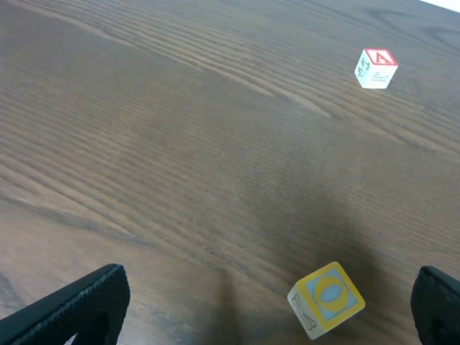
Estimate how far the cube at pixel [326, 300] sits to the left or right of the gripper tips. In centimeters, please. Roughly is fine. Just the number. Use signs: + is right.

+3

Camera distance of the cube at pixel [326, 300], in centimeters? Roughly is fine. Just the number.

17

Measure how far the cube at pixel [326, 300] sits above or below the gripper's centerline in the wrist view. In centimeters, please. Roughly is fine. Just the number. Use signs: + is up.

-7

